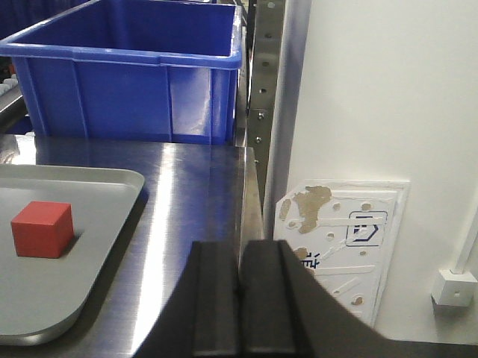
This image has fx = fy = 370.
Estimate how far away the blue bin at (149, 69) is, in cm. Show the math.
True size ≈ 32.1 cm
Opposite edges: (14, 63), (237, 74)
Size in pixels = √((237 − 14)² + (74 − 63)²) = 223 px
Depth = focal length × true size ÷ size in pixels = 370 × 32.1 ÷ 223 = 53.3 cm
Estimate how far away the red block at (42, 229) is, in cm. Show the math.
True size ≈ 4.9 cm
Opposite edges: (42, 201), (42, 256)
Size in pixels = 256 − 201 = 55 px
Depth = focal length × true size ÷ size in pixels = 370 × 4.9 ÷ 55 = 33.0 cm
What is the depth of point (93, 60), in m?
0.525
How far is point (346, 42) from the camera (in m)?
0.745
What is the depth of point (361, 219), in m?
0.885
